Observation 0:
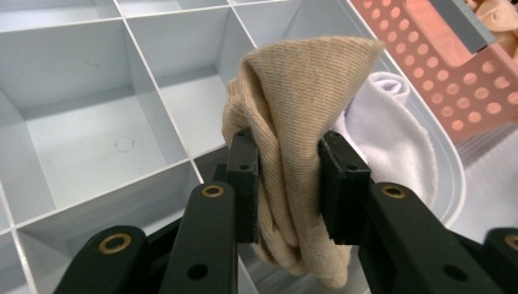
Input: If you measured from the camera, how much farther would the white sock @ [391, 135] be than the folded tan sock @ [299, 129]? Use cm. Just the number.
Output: 4.5
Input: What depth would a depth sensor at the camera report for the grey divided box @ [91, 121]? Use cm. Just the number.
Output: 15.7
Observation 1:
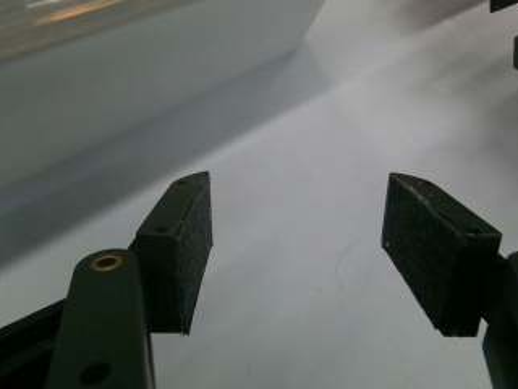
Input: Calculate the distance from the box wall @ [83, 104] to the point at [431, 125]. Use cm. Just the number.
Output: 20.9
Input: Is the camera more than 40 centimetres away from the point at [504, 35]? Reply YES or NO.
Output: NO
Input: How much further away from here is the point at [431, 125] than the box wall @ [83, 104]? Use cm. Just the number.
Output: 9.9
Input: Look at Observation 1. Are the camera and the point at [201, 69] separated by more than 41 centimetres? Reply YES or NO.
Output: NO
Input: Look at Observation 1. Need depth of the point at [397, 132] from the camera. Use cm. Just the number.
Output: 22.3
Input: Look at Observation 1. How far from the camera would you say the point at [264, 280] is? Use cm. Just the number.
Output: 16.5
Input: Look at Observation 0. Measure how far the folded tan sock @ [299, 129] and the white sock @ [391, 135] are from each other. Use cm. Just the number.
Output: 6.8
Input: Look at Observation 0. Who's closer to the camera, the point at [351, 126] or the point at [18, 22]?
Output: point at [351, 126]
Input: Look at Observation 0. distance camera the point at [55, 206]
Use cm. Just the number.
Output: 13.5
